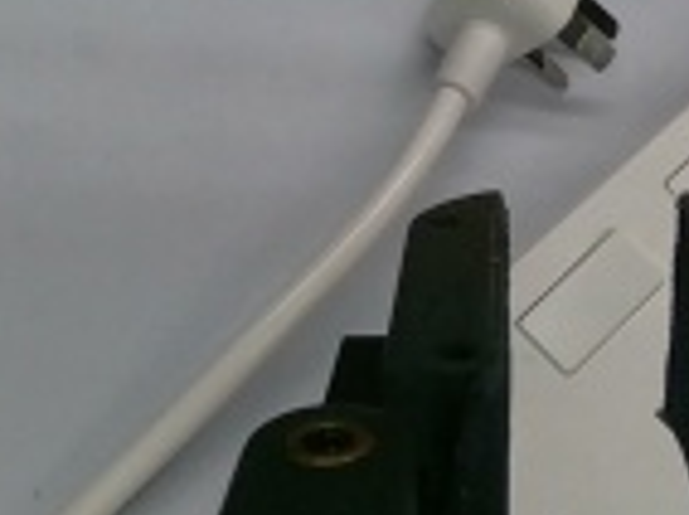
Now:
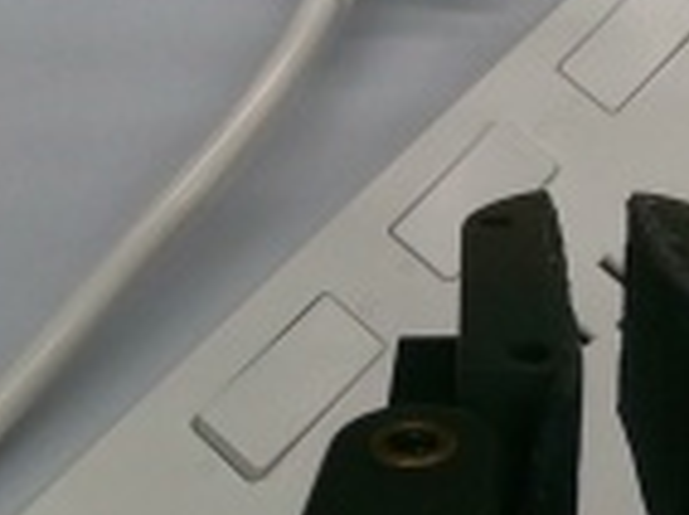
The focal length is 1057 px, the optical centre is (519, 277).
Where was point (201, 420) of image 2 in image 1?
hidden
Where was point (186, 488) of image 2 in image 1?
out of view
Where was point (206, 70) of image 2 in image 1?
[326, 147]
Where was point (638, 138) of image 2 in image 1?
out of view
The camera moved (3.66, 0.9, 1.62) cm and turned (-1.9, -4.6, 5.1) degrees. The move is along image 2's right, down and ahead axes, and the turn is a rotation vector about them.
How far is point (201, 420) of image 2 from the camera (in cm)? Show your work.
In image 1: hidden, so can't triangulate
Estimated depth: about 15.9 cm
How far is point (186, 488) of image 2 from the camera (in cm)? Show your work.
In image 1: out of view, so can't triangulate
Estimated depth: about 15.6 cm
